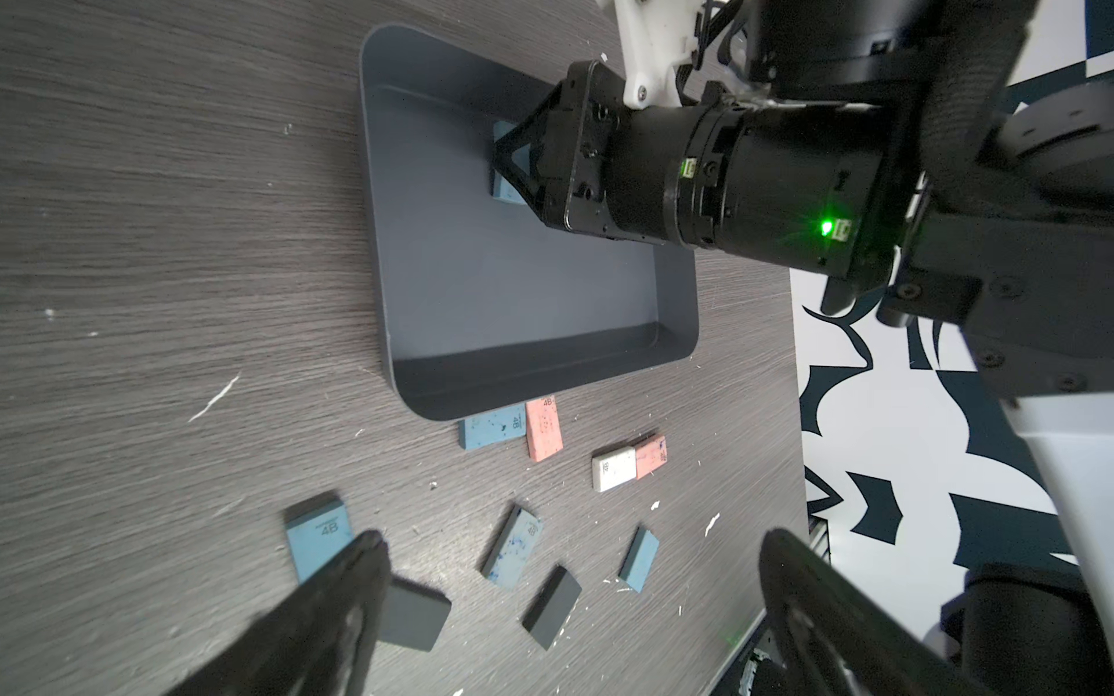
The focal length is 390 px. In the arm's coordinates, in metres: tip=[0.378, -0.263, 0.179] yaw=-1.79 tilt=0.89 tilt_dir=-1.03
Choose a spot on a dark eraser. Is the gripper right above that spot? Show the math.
Dark eraser: at (551, 610)
Where the gripper would land: (374, 455)
Error right in the picture ≈ 0.121 m
Error up in the picture ≈ -0.117 m
Picture right, in the arm's axes = (cos(yaw), sin(yaw)) = (cos(-1.79), sin(-1.79)) = (-0.217, -0.976)
Picture up, in the arm's axes = (-sin(yaw), cos(yaw)) = (0.976, -0.217)
Move = error right × picture right + error up × picture up = 0.121 × (-0.217, -0.976) + (-0.117) × (0.976, -0.217) = (-0.140, -0.093) m
Target = tip + move = (0.378, -0.263) + (-0.140, -0.093) = (0.238, -0.356) m
Distance to move = √((-0.140)² + (-0.093)²) = 0.168 m
Lined up (within 0.02 m)? 0.168 ≥ 0.02, so no
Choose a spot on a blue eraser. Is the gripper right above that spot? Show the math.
Blue eraser: at (644, 549)
Where the gripper would land: (374, 455)
Error right in the picture ≈ 0.228 m
Error up in the picture ≈ -0.106 m
Picture right, in the arm's axes = (cos(yaw), sin(yaw)) = (cos(-1.79), sin(-1.79)) = (-0.217, -0.976)
Picture up, in the arm's axes = (-sin(yaw), cos(yaw)) = (0.976, -0.217)
Move = error right × picture right + error up × picture up = 0.228 × (-0.217, -0.976) + (-0.106) × (0.976, -0.217) = (-0.153, -0.200) m
Target = tip + move = (0.378, -0.263) + (-0.153, -0.200) = (0.225, -0.463) m
Distance to move = √((-0.153)² + (-0.200)²) = 0.252 m
Lined up (within 0.02 m)? 0.252 ≥ 0.02, so no
